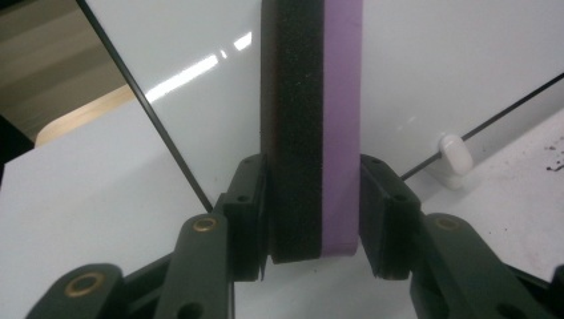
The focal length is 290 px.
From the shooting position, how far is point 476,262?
0.187ft

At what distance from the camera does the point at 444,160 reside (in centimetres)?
15.4

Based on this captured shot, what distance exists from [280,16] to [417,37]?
9.2 centimetres

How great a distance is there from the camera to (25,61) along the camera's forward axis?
1070 mm

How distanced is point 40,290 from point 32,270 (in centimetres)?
2.2

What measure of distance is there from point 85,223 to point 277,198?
0.206m

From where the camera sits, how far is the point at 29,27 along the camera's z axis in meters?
1.022

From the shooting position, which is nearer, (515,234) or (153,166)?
(515,234)

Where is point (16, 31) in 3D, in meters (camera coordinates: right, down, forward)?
(-0.938, -0.454, 1.015)

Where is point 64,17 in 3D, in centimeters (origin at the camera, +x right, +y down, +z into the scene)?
(-79.1, -51.6, 104.1)

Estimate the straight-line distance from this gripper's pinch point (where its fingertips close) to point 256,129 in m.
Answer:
0.038

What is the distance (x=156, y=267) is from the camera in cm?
6.7

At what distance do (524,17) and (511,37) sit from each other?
14 millimetres

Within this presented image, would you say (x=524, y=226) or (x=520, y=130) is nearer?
(x=524, y=226)

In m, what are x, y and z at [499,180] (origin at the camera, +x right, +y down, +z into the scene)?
(0.125, 0.012, 0.165)

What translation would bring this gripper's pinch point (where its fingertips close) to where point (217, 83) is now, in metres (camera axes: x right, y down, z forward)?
(-0.039, -0.042, 0.018)

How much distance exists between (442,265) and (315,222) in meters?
0.041

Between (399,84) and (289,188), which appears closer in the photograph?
(289,188)

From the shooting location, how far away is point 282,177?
0.092 m

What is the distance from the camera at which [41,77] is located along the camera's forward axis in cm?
111.6

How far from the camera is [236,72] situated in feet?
0.435

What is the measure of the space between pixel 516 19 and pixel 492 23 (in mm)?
16

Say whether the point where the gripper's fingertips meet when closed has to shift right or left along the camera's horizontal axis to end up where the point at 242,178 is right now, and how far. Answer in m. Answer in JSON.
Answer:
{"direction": "left", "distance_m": 0.021}

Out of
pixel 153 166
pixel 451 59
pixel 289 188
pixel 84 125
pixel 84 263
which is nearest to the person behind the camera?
pixel 289 188

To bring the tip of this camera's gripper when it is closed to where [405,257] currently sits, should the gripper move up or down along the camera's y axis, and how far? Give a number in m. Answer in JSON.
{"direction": "down", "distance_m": 0.019}

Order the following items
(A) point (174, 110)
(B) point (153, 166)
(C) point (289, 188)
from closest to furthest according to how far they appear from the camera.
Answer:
(C) point (289, 188) → (A) point (174, 110) → (B) point (153, 166)

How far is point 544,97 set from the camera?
192mm
